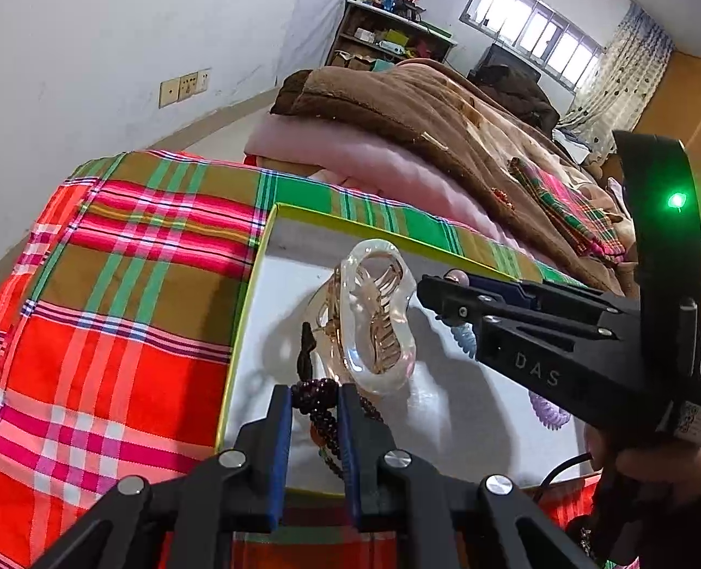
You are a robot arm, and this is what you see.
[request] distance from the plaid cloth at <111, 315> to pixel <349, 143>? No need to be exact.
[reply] 35 centimeters.
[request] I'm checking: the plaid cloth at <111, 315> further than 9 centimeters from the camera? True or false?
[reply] True.
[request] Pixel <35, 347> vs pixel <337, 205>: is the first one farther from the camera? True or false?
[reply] False.
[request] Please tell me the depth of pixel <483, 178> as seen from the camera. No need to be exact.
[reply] 52 centimeters.
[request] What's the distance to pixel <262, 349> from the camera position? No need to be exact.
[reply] 16 centimeters.
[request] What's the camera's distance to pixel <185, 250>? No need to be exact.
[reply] 18 centimeters.
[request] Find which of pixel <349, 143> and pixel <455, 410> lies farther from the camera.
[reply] Pixel <349, 143>.
